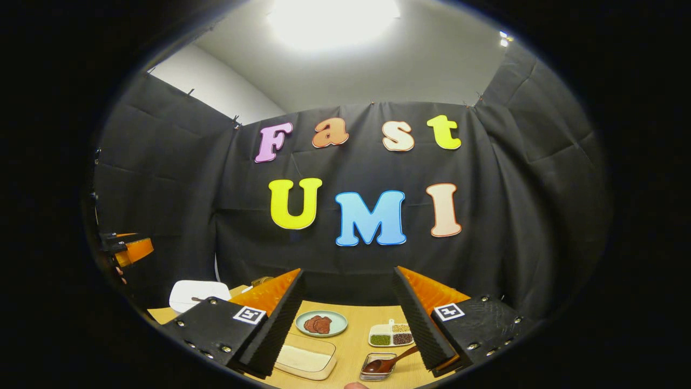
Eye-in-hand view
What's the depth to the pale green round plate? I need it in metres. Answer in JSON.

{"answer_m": 0.496}

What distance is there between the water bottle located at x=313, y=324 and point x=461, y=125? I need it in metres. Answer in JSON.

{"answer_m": null}

